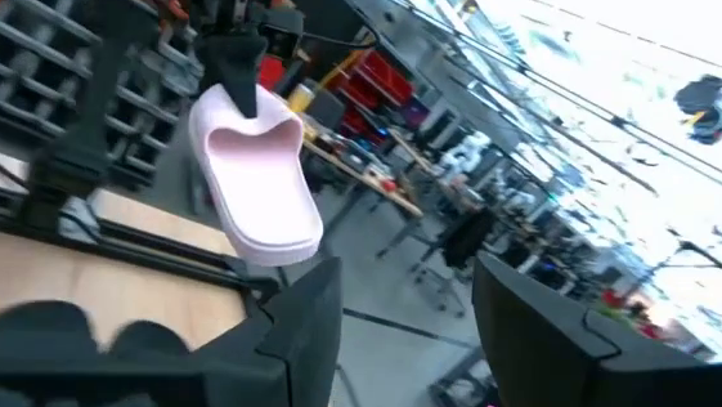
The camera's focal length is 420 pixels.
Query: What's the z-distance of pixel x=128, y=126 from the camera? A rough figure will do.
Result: roughly 7ft
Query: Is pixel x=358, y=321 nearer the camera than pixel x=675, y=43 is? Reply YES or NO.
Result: YES
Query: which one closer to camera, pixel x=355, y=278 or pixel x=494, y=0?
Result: pixel x=355, y=278
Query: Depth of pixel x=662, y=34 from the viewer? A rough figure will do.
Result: roughly 11ft
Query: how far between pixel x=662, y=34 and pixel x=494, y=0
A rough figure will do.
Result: roughly 6ft
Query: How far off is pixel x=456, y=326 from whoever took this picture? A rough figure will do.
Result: roughly 13ft
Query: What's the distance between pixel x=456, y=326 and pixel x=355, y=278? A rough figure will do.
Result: roughly 4ft
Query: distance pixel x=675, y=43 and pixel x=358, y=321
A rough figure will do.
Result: roughly 11ft
